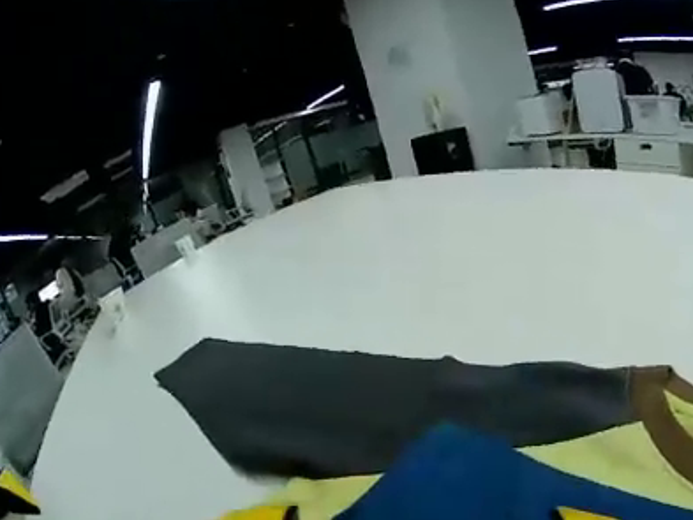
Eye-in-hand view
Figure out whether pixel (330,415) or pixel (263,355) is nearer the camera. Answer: pixel (330,415)
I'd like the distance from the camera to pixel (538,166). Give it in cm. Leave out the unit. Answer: 254.3
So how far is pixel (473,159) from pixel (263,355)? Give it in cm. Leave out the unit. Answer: 235.9
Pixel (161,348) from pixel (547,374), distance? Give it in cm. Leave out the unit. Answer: 49.2
